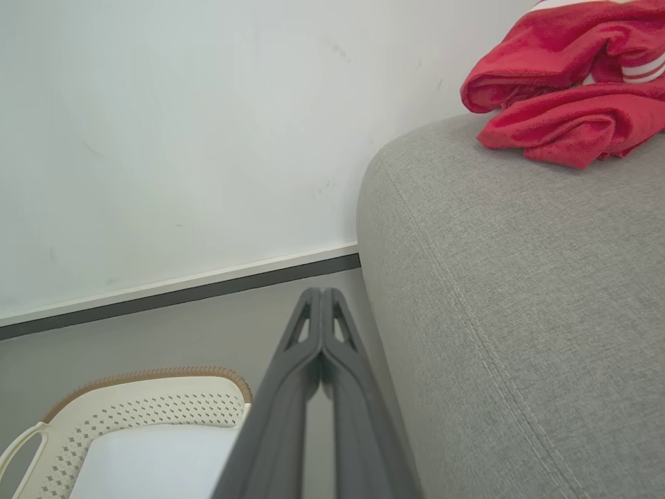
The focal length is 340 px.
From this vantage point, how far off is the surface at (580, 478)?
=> The surface at (580, 478) has a depth from the camera of 0.146 metres.
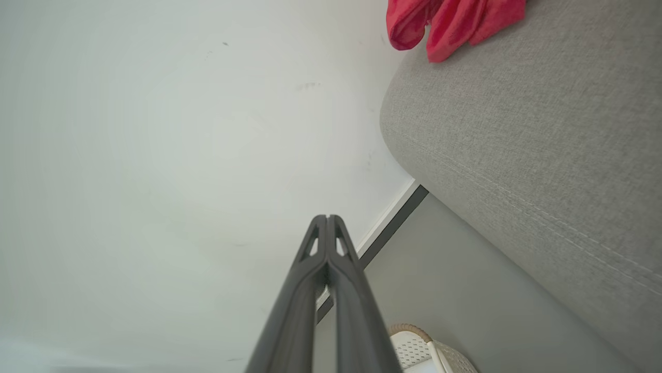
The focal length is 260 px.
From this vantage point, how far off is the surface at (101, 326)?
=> The surface at (101, 326) has a depth from the camera of 0.727 metres.
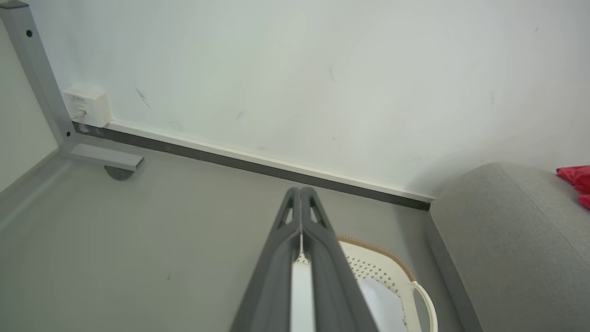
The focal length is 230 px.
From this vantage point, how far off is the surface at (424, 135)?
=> The surface at (424, 135) has a depth from the camera of 0.665 metres.
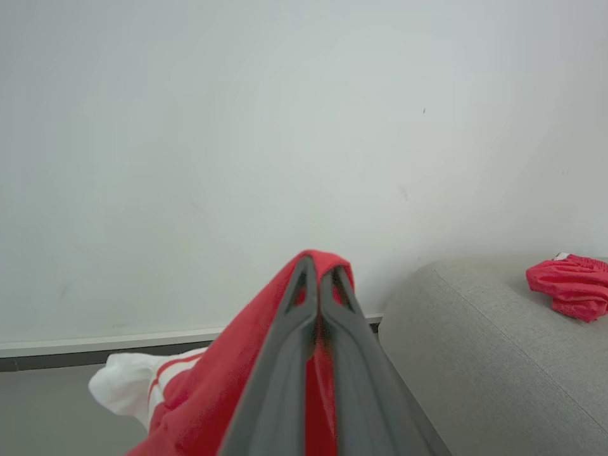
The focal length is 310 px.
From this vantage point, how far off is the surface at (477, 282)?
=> The surface at (477, 282) has a depth from the camera of 0.577 metres.
